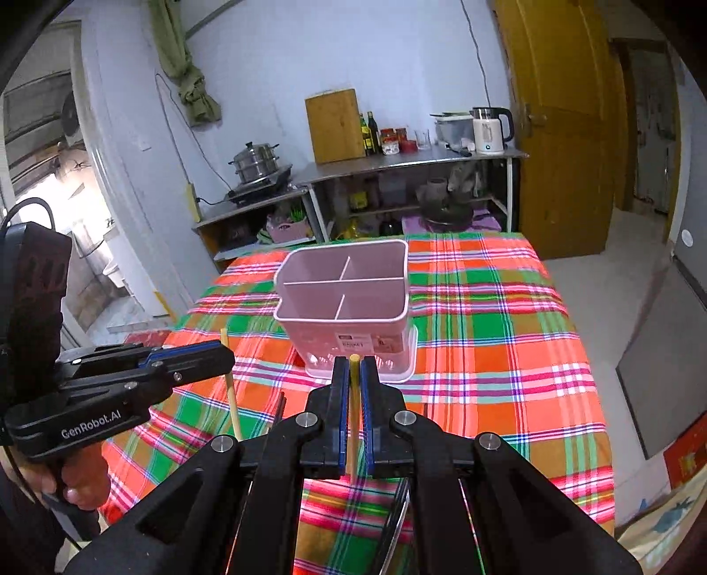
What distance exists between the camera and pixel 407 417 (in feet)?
0.258

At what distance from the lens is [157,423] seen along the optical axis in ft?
1.077

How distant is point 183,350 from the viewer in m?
0.140

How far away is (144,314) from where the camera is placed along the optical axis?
1974mm

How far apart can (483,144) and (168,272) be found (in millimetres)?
1740

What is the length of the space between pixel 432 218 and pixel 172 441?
1437 millimetres

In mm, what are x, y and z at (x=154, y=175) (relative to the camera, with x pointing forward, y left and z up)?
(1050, 1042, 639)

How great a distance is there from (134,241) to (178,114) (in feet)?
2.646

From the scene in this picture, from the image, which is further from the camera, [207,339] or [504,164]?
[504,164]

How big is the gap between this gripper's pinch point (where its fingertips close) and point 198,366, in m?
0.087

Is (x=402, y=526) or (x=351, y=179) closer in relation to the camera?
(x=402, y=526)

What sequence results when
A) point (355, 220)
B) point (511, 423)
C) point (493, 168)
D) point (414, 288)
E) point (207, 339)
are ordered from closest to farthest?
1. point (511, 423)
2. point (414, 288)
3. point (207, 339)
4. point (493, 168)
5. point (355, 220)

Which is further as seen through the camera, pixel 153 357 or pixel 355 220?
pixel 355 220

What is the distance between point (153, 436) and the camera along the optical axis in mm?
305

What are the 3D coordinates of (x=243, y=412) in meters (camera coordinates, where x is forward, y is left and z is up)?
(0.330, 0.149, -0.160)

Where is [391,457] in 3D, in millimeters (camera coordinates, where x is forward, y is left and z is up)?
(66, -11, -45)

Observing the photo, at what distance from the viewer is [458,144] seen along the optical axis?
1234 mm

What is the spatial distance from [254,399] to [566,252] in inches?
76.95

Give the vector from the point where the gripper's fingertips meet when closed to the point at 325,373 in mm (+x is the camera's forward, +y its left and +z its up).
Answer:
(221, 36, -65)

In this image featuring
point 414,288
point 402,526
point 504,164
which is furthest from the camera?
point 504,164

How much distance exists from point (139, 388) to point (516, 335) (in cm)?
38.5

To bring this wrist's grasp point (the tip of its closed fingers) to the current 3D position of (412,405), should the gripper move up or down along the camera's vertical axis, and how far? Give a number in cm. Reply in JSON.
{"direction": "down", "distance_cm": 8.8}

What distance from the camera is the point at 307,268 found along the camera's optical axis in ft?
1.156

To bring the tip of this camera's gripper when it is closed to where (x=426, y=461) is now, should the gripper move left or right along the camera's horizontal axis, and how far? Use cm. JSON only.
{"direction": "right", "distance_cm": 1.8}

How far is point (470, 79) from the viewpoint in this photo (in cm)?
112.4

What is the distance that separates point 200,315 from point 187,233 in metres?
1.092

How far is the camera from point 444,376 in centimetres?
30.7
